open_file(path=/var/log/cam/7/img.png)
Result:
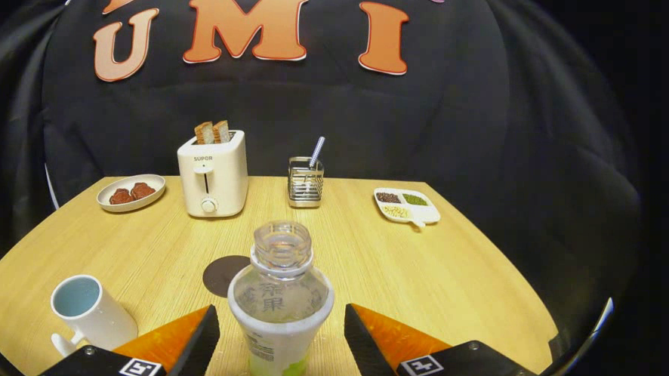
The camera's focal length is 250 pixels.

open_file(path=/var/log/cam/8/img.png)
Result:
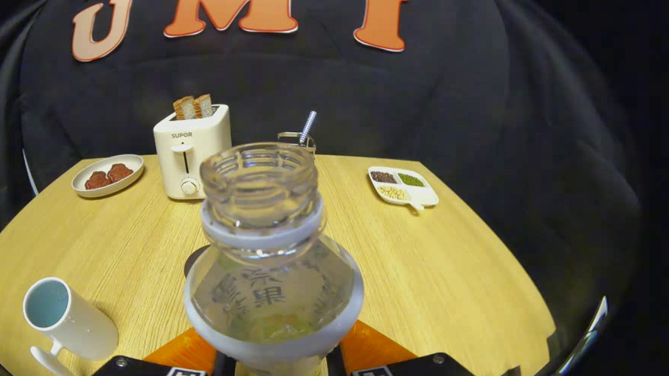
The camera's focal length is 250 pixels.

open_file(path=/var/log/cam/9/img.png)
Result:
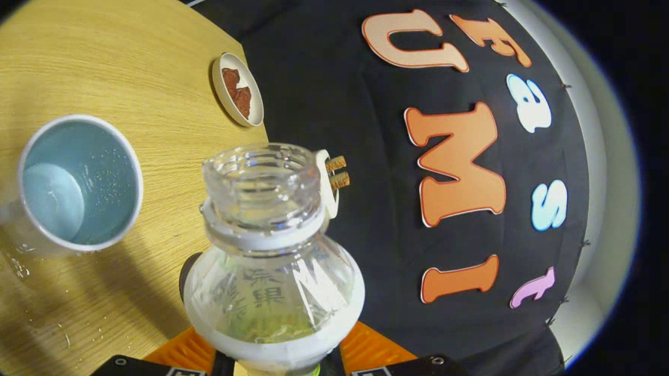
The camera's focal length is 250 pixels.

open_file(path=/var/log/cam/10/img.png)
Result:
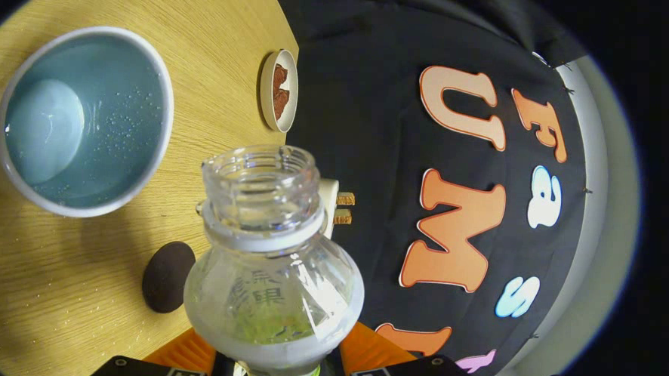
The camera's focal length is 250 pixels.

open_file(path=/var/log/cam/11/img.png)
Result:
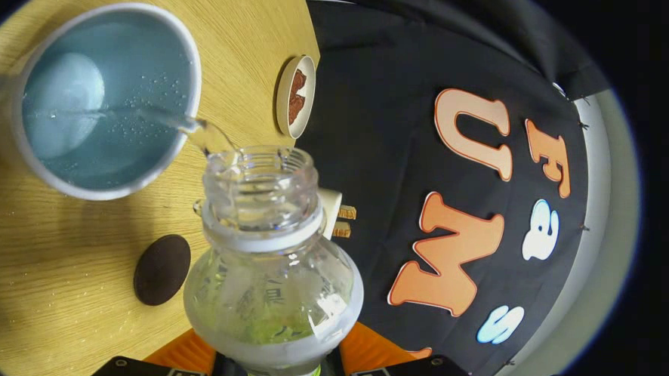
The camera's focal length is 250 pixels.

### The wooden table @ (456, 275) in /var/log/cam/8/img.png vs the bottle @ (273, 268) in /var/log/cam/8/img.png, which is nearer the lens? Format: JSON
{"result": "bottle"}

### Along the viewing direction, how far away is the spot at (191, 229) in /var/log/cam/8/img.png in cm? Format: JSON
{"result_cm": 32.9}

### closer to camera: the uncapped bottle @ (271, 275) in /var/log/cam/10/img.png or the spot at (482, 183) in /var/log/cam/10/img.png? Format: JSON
{"result": "uncapped bottle @ (271, 275) in /var/log/cam/10/img.png"}

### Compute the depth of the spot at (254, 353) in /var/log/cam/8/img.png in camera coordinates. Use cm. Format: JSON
{"result_cm": 6.2}

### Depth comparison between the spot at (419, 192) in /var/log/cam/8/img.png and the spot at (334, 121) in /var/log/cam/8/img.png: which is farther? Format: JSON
{"result": "spot at (334, 121) in /var/log/cam/8/img.png"}

